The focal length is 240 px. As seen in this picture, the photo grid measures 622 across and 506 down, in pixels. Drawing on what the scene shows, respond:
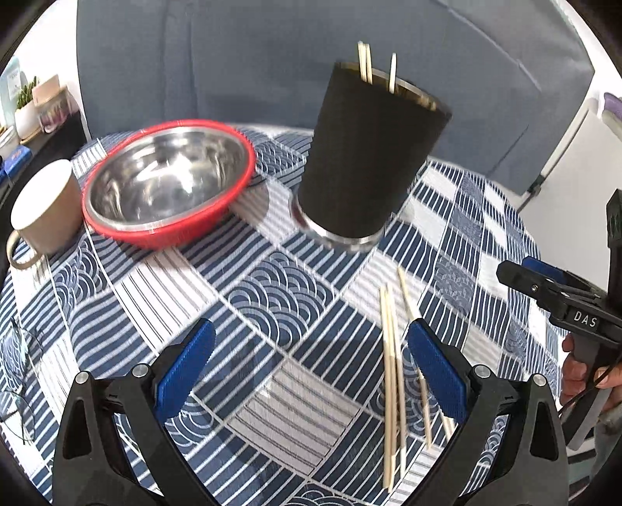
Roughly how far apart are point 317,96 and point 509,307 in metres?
0.448

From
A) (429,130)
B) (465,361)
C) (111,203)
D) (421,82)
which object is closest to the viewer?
(465,361)

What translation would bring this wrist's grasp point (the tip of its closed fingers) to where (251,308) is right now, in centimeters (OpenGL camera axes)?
(-4.9, -1.0, -6.2)

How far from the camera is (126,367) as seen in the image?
0.434 ft

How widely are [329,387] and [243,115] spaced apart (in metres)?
0.390

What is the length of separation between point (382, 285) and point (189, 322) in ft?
0.605

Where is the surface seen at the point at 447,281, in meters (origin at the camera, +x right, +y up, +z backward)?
(0.170, -0.035, -0.261)

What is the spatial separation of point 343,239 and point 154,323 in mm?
196

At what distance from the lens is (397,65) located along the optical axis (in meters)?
0.274

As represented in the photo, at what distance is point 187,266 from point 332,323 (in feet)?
0.460

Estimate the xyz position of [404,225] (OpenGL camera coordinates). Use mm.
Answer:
(125, 37, -298)

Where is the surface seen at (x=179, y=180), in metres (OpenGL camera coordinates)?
(-0.148, 0.084, -0.233)

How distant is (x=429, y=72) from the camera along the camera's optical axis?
28.0cm

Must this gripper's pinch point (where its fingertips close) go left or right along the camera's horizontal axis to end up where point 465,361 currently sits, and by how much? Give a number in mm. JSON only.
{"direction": "right", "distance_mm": 59}

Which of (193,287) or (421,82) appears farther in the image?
(421,82)

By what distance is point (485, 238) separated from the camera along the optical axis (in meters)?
0.342

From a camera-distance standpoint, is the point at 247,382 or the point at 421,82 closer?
the point at 247,382

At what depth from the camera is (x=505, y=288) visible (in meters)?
0.286

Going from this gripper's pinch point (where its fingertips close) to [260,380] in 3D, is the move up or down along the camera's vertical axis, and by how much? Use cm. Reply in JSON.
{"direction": "down", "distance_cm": 6.1}

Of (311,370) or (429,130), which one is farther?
(311,370)

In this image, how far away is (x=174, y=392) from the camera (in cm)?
6.4

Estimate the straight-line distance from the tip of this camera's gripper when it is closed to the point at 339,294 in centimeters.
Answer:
9.2

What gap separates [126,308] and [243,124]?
327mm

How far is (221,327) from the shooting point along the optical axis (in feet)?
0.579

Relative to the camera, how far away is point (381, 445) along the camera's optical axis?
0.144 m

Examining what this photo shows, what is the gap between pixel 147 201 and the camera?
212mm

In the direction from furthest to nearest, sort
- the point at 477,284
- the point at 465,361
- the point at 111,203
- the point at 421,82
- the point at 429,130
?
the point at 421,82, the point at 477,284, the point at 111,203, the point at 429,130, the point at 465,361
